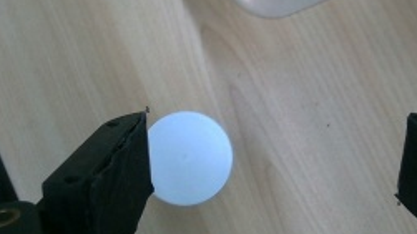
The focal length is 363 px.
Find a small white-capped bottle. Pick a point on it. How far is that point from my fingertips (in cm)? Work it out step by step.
Where the fingertips would meet: at (272, 131), depth ≈ 11.2 cm
Small white-capped bottle: at (190, 158), depth ≈ 15.2 cm
Forward = object depth - fingertip depth = 15.2 - 11.2 = 4.0 cm
Right of the fingertips ≈ -3.1 cm
Down from the fingertips ≈ 1.4 cm
Straight-line distance = √(forward² + right² + down²) = √(4.0² + (-3.1)² + 1.4²) = 5.3 cm
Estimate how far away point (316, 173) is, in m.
0.21
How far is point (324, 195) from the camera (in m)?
0.21
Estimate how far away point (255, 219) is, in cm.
20.5
